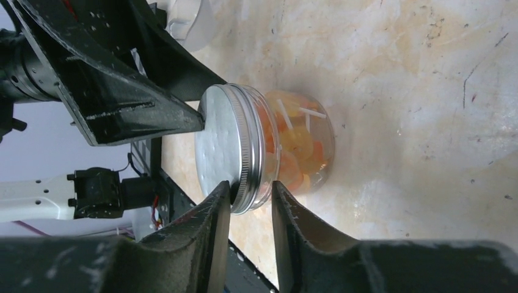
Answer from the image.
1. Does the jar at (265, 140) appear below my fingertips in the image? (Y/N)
N
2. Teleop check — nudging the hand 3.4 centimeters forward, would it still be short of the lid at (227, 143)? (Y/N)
N
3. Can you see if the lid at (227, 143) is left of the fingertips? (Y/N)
Y
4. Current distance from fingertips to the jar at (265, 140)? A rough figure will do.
3 centimeters
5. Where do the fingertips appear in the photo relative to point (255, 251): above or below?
above
